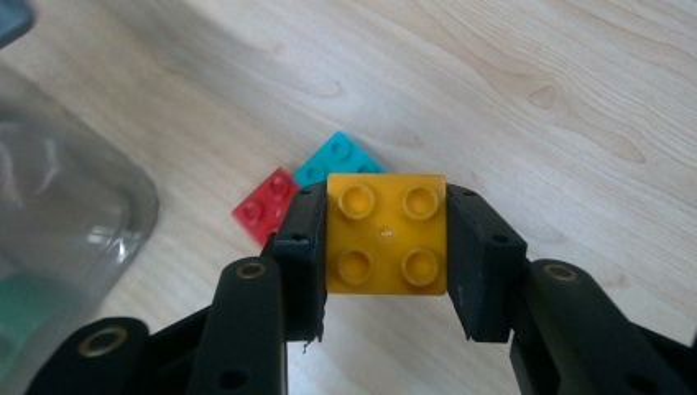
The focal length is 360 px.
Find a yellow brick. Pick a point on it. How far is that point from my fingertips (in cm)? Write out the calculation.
Where the fingertips would meet: at (376, 217), depth ≈ 11.2 cm
Yellow brick: at (385, 208), depth ≈ 10.0 cm
Ahead = object depth − fingertip depth = 10.0 − 11.2 = -1.2 cm
Right of the fingertips ≈ 0.2 cm
Down from the fingertips ≈ -0.3 cm
Total distance = √(ahead² + right² + down²) = √((-1.2)² + 0.2² + (-0.3)²) = 1.3 cm
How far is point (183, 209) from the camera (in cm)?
18.4
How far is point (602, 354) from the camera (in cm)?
5.1
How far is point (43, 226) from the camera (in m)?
0.184
